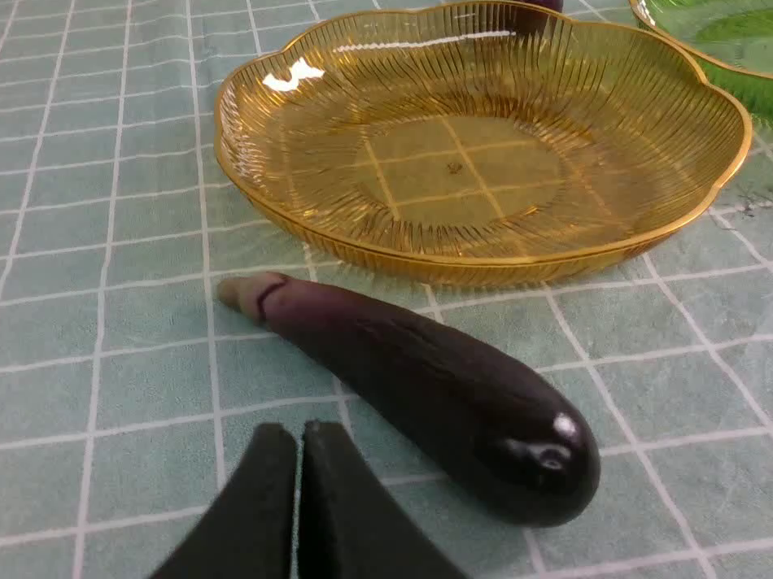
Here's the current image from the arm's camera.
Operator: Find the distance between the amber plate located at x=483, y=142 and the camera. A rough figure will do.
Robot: 40 cm
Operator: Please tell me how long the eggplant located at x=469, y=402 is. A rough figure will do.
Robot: 12 cm
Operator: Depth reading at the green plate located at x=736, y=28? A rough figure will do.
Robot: 47 cm
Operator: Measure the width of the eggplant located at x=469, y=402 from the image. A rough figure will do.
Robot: 4 cm
